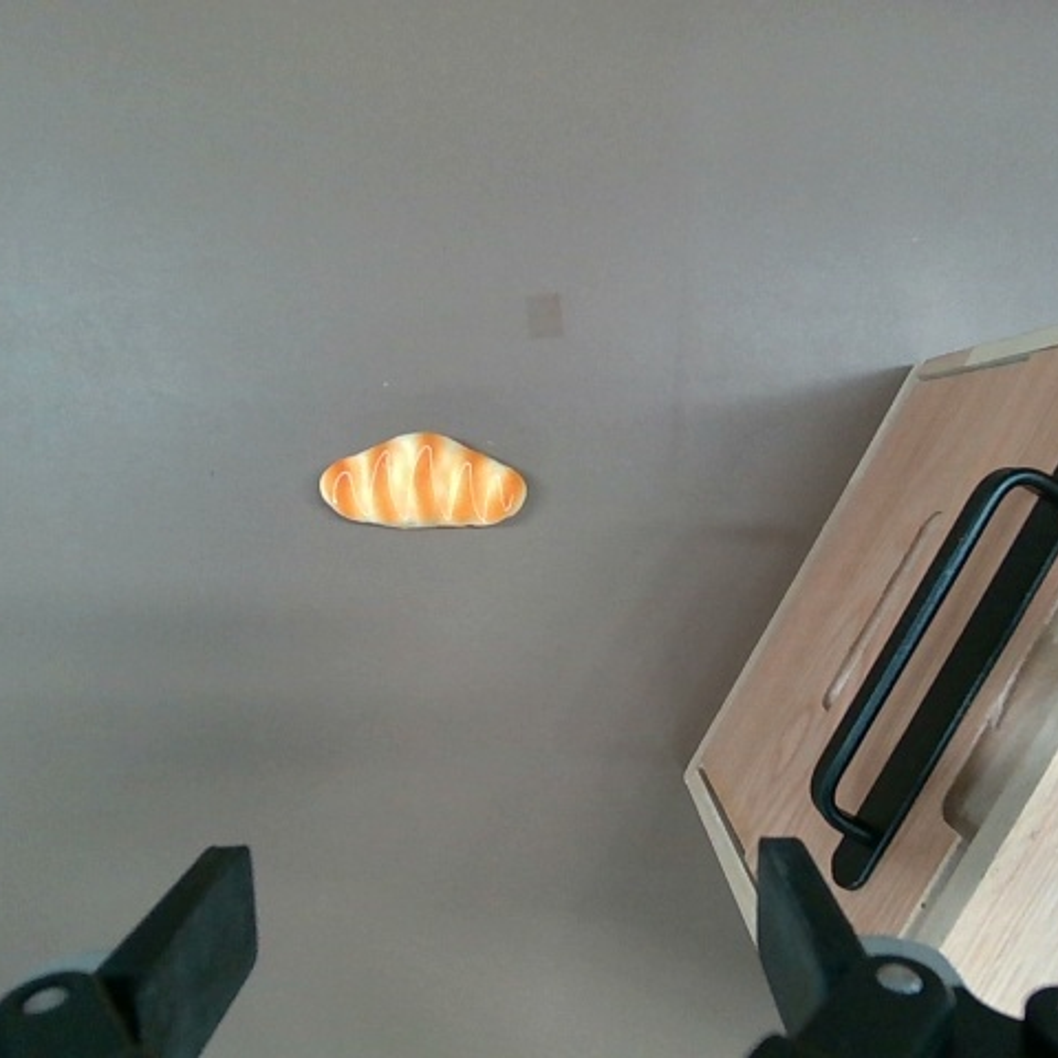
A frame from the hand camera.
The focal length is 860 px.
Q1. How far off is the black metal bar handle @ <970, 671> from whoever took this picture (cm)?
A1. It's roughly 33.9 cm from the lens.

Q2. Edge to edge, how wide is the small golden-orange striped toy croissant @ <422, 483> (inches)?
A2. Just about 2.5 in.

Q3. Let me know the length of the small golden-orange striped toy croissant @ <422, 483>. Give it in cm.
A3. About 13.4 cm, I think.

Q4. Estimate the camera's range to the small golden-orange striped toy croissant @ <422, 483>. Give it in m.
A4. Around 0.555 m.

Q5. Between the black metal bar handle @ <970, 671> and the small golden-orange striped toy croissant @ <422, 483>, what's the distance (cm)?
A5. The distance is about 34.5 cm.

